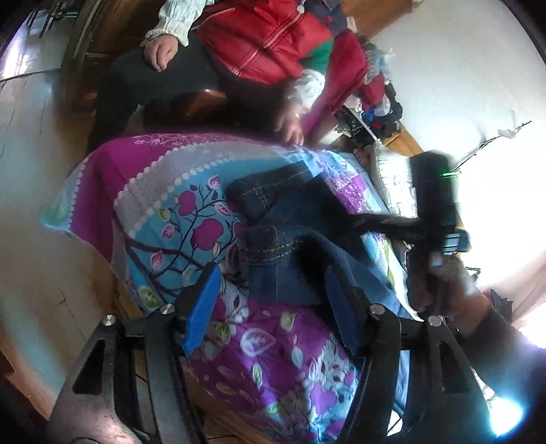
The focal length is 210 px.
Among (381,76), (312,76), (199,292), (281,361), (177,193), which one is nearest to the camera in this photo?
(199,292)

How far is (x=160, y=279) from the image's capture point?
0.15 meters

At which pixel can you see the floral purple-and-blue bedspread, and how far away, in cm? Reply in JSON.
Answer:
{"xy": [191, 219], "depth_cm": 16.1}

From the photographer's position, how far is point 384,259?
425 mm

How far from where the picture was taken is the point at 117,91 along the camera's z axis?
14.83 inches

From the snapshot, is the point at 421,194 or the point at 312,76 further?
the point at 312,76

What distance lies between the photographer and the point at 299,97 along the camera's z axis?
0.54 meters

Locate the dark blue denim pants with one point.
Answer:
(290,239)

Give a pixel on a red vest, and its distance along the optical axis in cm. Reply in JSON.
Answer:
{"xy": [266, 44], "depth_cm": 42.0}

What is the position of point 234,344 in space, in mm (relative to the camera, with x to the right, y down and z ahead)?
(-24, 88, 125)

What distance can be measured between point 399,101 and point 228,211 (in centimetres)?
202.2

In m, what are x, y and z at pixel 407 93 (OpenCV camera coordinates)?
(1.248, -1.120, 1.355)

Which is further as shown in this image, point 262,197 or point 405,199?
point 405,199

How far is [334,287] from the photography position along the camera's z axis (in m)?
0.10

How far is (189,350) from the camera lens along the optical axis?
6.3 cm

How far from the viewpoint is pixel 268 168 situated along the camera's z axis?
0.26m

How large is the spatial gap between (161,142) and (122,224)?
0.313 ft

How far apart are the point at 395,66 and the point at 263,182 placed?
2.12 m

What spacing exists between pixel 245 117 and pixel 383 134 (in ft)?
4.28

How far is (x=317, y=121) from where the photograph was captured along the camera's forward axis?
1.05 meters
